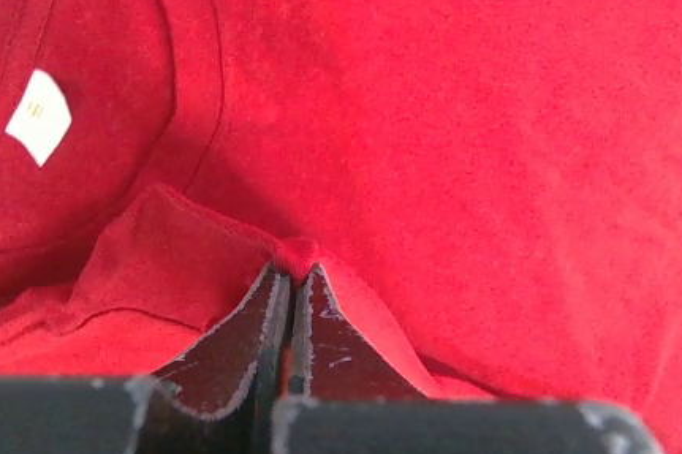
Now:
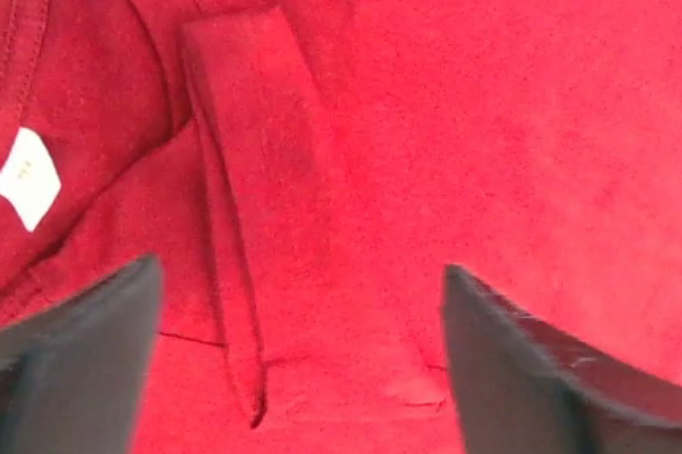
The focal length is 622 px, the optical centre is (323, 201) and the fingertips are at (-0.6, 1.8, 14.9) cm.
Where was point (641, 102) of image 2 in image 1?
[617, 79]
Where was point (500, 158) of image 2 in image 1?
[486, 128]
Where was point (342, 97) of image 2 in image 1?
[335, 59]
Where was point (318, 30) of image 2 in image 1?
out of view
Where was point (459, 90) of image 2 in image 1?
[446, 60]
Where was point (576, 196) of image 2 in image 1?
[557, 167]
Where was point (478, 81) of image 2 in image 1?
[464, 53]
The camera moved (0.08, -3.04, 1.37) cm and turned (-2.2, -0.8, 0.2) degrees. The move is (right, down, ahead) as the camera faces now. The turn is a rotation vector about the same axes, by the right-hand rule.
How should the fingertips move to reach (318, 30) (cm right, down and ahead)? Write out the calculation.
In image 1: out of view, so can't triangulate
Estimated depth: about 23.4 cm
Right of the camera = (x - centre x) * depth / focal length = (318 - 323) * 23.4 / 622 = -0.2 cm
Down from the camera = (y - centre y) * depth / focal length = (30 - 201) * 23.4 / 622 = -6.4 cm
From the fingertips = (right, down, depth) - fingertips = (-0.2, -6.4, 23.4) - (-0.6, 1.8, 14.9) = (0.4, -8.2, 8.5) cm
Between the fingers? no
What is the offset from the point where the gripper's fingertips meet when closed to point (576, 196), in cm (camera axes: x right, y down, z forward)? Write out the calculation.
In image 1: (557, 167)
Lens distortion: small
Corrected for the turn = (557, 167) rotated by (2.2, 0.8, -0.2) degrees = (567, 142)
Disparity in y = 142 - 196 = -54 px
Pixels from centre = 142 - 201 = -59 px
Depth = (focal length * move down - pixels from centre * move ahead) / disparity = (622 * (-3.04) - (-59) * 1.37) / (-54) = (-1890.88 - (-80.83)) / (-54) = -1810.05 / (-54) = 33.5 cm
Right of the camera = (x - centre x) * depth / focal length = (576 - 323) * 33.5 / 622 = 13.6 cm
Down from the camera = (y - centre y) * depth / focal length = (196 - 201) * 33.5 / 622 = -0.3 cm
From the fingertips = (right, down, depth) - fingertips = (13.6, -0.3, 33.5) - (-0.6, 1.8, 14.9) = (14.2, -2.1, 18.6) cm
Between the fingers? no
